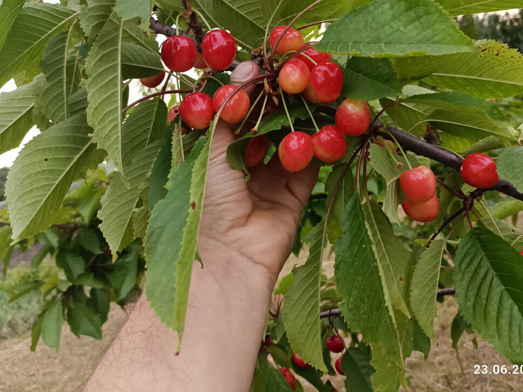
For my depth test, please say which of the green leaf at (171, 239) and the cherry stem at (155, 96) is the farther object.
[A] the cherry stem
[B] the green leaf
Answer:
[A]
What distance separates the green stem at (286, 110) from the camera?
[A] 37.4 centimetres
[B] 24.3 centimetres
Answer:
[B]
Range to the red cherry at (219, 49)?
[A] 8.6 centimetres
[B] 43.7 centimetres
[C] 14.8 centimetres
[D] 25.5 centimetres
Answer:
[D]
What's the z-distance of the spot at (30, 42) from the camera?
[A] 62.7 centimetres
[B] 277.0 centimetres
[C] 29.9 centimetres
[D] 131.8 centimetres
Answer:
[C]
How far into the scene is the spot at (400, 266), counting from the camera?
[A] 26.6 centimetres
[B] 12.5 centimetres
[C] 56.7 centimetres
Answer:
[A]
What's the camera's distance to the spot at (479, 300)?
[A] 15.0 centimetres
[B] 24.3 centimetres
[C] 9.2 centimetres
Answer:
[B]
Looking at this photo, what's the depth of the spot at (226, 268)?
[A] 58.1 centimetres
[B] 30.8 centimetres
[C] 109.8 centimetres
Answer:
[B]
